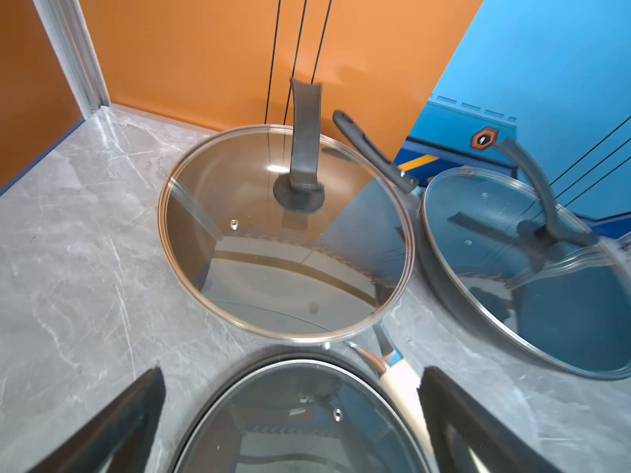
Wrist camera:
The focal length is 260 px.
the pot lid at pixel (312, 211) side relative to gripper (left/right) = right
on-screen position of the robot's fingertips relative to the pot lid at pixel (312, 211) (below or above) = below
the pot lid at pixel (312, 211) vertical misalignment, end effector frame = down by 2.7 cm
